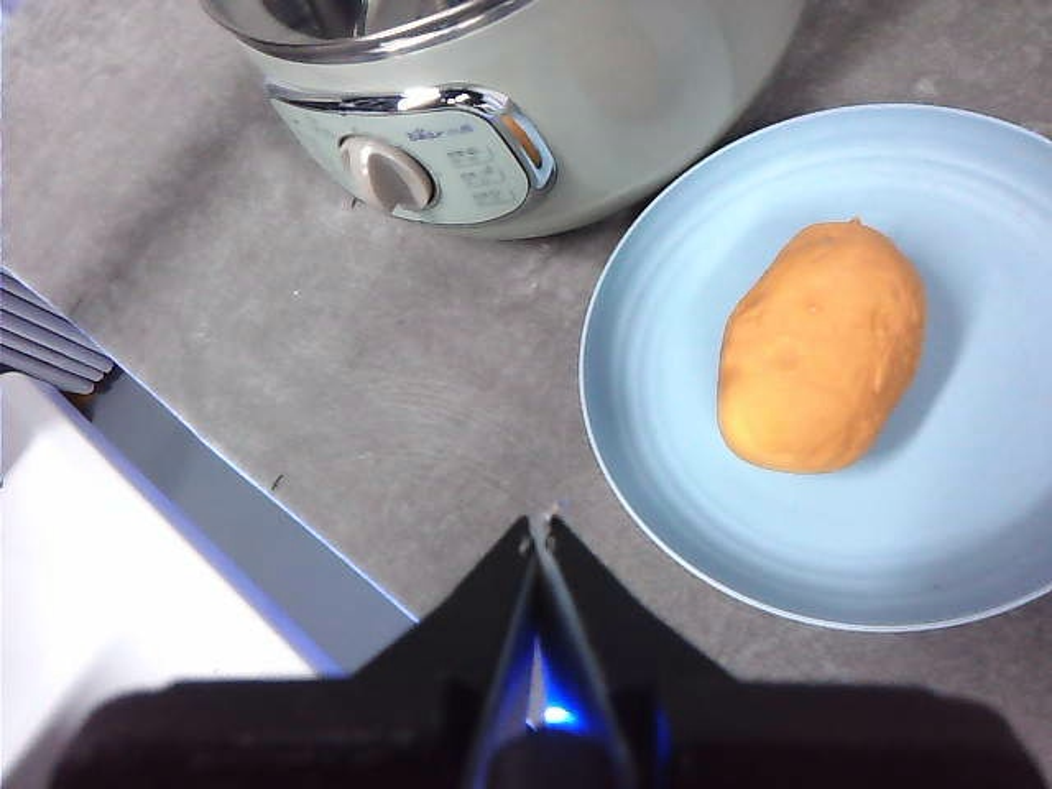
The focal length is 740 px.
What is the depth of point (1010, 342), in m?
0.265
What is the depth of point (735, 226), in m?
0.317
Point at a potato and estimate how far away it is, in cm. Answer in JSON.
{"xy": [824, 341], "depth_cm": 23.5}
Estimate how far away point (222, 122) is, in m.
0.486
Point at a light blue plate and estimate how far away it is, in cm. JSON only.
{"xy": [929, 535], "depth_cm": 25.4}
